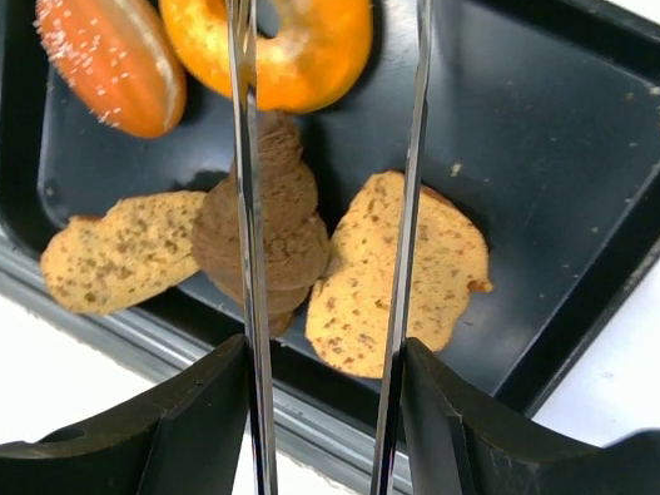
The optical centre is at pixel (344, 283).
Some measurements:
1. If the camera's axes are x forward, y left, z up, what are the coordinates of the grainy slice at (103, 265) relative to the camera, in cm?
[26.9, 13.3, 1.0]
